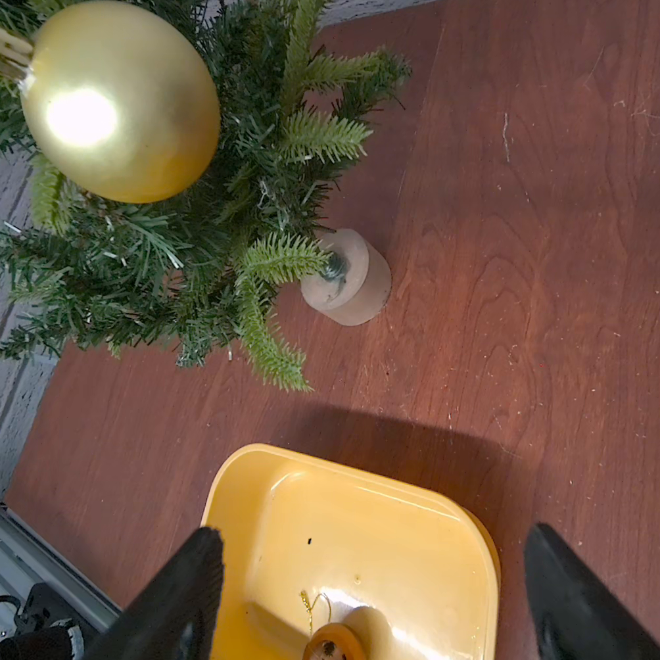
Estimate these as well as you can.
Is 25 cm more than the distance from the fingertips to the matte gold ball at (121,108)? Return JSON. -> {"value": true}
